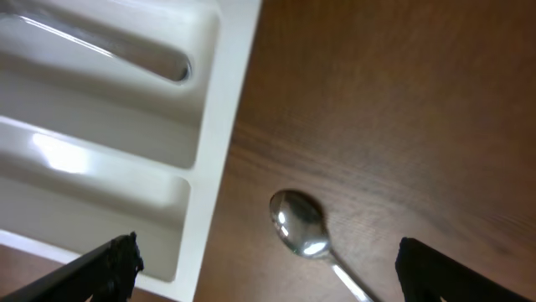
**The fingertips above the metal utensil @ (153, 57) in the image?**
Nope.

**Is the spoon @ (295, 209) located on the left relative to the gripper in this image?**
Nope.

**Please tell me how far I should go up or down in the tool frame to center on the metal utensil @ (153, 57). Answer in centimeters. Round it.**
It's 5 centimeters up.

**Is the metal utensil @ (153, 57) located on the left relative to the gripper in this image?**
Yep.

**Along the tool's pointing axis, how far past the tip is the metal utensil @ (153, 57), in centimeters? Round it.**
The metal utensil @ (153, 57) is 14 centimeters ahead.

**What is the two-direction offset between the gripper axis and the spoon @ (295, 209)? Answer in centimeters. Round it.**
Move 2 centimeters right and 7 centimeters down.

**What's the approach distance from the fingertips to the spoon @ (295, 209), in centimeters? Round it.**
12 centimeters in the pointing direction.

